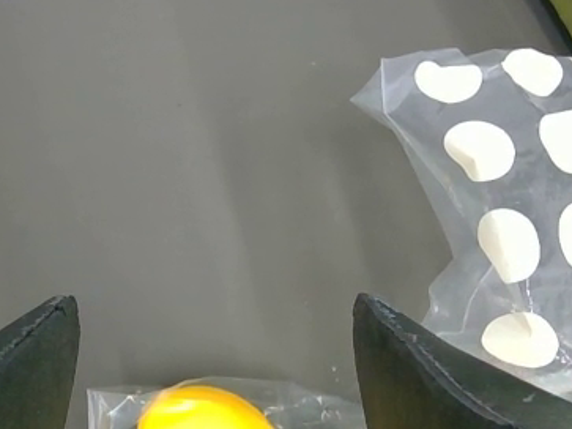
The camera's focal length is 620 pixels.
How much distance separates the camera from the table located at (218, 309)? Give it in centimetres. Reply in plain English. Answer: Measured from the camera, the table located at (218, 309) is 39 cm away.
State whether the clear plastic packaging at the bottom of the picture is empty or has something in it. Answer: Has something in it
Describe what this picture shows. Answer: Two dark gripper fingers are spread apart over a plain grey surface, with a rounded yellow-orange item in clear plastic at the bottom and a clear plastic bag with white spots on the right.
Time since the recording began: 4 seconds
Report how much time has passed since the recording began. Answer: 4 seconds have passed since the recording began.
Which one is more distant from the lens: point (419, 161) or point (153, 264)? Reply in plain English. Answer: Comparing how far point (419, 161) and point (153, 264) are from the camera, the farther is point (153, 264).
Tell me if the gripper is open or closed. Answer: Open
camera to point (235, 155) distance pls
Give it in centimetres. Reply in plain English. Answer: The distance between the lens and point (235, 155) is 42 cm.
